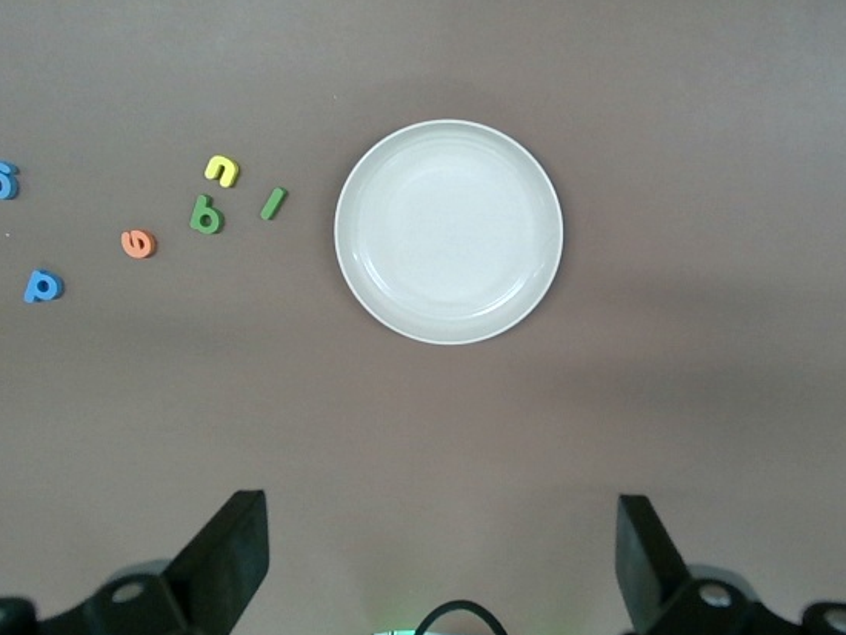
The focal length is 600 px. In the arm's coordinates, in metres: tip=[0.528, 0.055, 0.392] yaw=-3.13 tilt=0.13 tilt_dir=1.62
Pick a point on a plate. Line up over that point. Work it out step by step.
Plate: pixel (449, 231)
Where the gripper would land: (468, 253)
Error right in the picture ≈ -0.016 m
Error up in the picture ≈ 0.021 m
Picture right, in the arm's axes = (cos(yaw), sin(yaw)) = (cos(-3.13), sin(-3.13)) = (-1.000, -0.012)
Picture up, in the arm's axes = (-sin(yaw), cos(yaw)) = (0.012, -1.000)
Move = error right × picture right + error up × picture up = -0.016 × (-1.000, -0.012) + 0.021 × (0.012, -1.000) = (0.016, -0.021) m
Goal = tip + move = (0.528, 0.055) + (0.016, -0.021) = (0.544, 0.034) m
Distance to move = √(0.016² + (-0.021)²) = 0.026 m
Lined up to begin with (within 0.02 m)? 0.026 ≥ 0.02, so no
